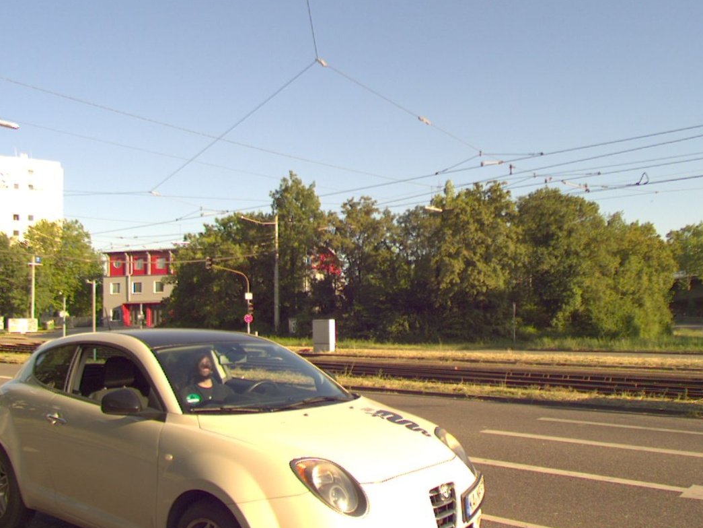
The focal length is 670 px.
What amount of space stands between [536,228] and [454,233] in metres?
6.31

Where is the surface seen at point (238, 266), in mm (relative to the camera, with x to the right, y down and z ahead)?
(-10316, 242, 61395)

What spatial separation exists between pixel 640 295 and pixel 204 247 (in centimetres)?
3984

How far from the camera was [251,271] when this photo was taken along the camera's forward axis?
220ft

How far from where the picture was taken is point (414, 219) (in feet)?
195

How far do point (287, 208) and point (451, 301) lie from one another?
17317 mm

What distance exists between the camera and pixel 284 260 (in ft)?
204

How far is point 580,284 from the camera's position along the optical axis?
45633mm

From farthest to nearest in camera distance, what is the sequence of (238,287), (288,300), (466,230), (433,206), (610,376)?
(238,287), (288,300), (433,206), (466,230), (610,376)

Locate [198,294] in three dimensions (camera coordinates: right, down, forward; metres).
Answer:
(-17.23, 3.36, 75.28)

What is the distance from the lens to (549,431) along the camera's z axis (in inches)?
358

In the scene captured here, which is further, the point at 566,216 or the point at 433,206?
the point at 433,206

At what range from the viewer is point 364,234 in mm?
54921

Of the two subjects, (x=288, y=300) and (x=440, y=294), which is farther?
(x=288, y=300)

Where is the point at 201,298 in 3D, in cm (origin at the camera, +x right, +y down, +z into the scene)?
(-1551, 348, 6917)

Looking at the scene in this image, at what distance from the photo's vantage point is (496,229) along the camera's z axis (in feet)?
153

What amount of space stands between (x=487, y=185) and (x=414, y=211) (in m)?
13.3

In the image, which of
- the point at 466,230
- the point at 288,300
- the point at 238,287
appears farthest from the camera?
the point at 238,287

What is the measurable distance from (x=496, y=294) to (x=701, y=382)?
3192 cm

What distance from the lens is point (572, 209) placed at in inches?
1844

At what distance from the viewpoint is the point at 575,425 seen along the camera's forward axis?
9.51 metres

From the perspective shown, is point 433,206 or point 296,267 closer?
point 433,206

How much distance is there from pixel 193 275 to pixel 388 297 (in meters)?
32.1
